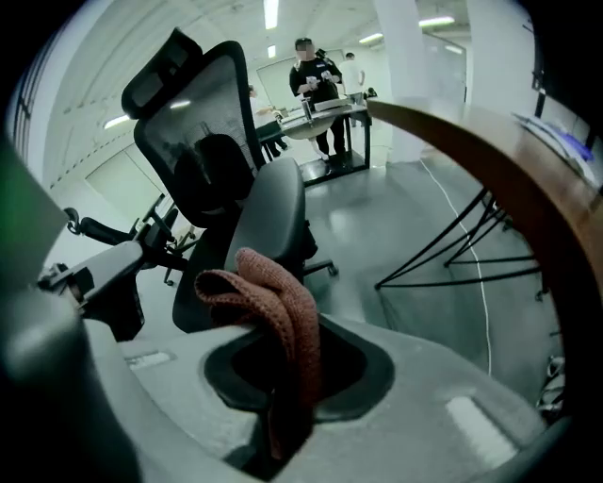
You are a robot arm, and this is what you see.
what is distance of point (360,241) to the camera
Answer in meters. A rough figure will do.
~0.86 meters
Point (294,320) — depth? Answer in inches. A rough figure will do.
~3 inches
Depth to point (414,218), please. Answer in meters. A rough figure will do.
~0.83 meters
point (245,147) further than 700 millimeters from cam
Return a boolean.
false
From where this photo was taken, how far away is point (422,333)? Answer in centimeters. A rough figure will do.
~49 centimeters
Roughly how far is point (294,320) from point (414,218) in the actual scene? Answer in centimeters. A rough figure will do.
~109 centimeters
